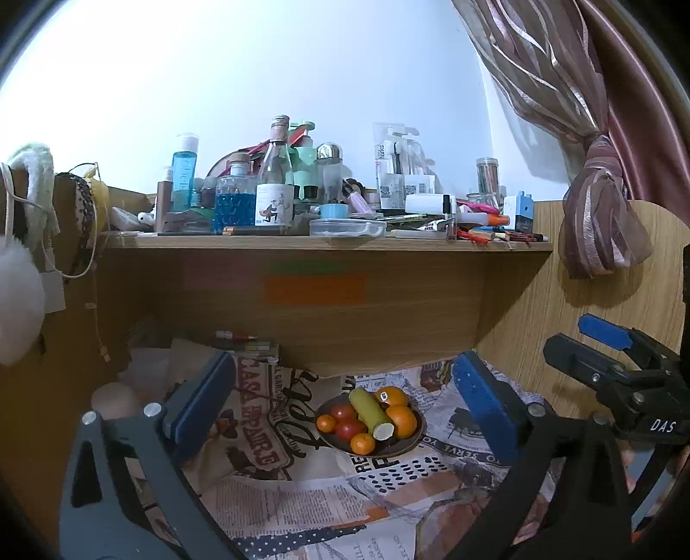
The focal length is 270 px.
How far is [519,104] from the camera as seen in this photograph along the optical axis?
0.317m

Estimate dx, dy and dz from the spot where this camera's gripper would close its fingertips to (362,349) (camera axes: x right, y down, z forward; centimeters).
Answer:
(4.1, 12.4, 44.6)

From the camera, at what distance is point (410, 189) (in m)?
0.488

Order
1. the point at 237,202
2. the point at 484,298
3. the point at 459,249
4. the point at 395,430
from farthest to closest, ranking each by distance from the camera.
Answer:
the point at 484,298 > the point at 395,430 > the point at 459,249 > the point at 237,202

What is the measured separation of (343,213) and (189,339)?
0.418 metres

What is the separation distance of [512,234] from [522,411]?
1.401 feet

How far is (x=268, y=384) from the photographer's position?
1.380 feet

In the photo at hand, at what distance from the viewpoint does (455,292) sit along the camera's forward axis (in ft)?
1.963

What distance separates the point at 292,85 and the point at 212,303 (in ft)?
1.627

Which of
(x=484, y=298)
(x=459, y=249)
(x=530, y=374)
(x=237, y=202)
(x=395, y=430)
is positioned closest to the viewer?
(x=237, y=202)

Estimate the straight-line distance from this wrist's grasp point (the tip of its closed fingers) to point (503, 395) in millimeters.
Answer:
80

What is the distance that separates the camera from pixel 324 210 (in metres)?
0.315

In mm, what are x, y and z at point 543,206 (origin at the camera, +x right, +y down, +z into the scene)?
(389, -141, 399)

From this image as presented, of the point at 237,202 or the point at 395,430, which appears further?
the point at 395,430

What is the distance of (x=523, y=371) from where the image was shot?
1.475ft

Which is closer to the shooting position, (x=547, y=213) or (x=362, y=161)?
(x=547, y=213)

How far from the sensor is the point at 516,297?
489 millimetres

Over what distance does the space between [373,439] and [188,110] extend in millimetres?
725

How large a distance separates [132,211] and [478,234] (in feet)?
1.897

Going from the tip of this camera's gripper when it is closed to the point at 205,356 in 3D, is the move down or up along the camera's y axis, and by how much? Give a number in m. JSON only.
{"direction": "down", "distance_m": 0.093}

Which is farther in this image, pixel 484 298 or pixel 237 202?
pixel 484 298

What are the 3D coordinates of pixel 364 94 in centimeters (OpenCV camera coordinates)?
(4.5, -41.4, 49.3)

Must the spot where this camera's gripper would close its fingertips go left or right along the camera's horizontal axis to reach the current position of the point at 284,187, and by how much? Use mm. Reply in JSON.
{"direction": "left", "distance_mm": 75}

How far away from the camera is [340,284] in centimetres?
54.2

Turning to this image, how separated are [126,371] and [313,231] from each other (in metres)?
0.396

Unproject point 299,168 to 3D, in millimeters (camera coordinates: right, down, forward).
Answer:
(-77, -186, 418)

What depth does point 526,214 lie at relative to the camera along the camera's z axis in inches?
16.70
